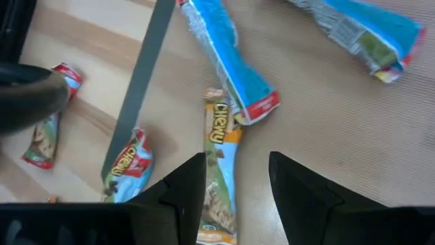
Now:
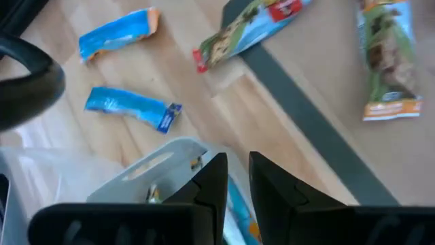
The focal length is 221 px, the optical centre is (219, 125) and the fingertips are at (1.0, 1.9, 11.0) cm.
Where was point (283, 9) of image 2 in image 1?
[136, 168]
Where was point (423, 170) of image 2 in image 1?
out of view
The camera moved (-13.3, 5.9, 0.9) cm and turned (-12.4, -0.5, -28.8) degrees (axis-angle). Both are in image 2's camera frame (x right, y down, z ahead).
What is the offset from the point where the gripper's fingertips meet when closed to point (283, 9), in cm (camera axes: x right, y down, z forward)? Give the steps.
Same point in image 1: (136, 168)
Lens distortion: small
Without the rotation = (136, 168) rotated by (12.4, 0.5, 28.8) degrees = (139, 77)
Disparity in x = 139 - 283 = -144 px
Pixels from centre = 139 - 219 = -80 px
Depth = (focal length * move right - pixels from centre * move ahead) / disparity = (221 * (-13.3) - (-80) * 0.9) / (-144) = (-2939.3 - (-72)) / (-144) = -2867.3 / (-144) = 19.9 cm
Right of the camera = (x - centre x) * depth / focal length = (283 - 219) * 19.9 / 221 = 5.8 cm
Down from the camera = (y - centre y) * depth / focal length = (9 - 125) * 19.9 / 221 = -10.4 cm
From the fingertips = (right, down, depth) - fingertips = (5.8, -10.4, 19.9) - (1.0, 1.9, 11.0) = (4.8, -12.3, 8.9) cm
Between the fingers? no
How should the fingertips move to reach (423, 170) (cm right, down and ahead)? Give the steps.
Same point in image 1: out of view, so can't triangulate
Depth by eye ≈ 17.7 cm
Right of the camera ≈ 16.6 cm
Down from the camera ≈ 3.7 cm
From the fingertips = (right, down, depth) - fingertips = (16.6, 3.7, 17.7) - (1.0, 1.9, 11.0) = (15.6, 1.8, 6.7) cm
Between the fingers? no
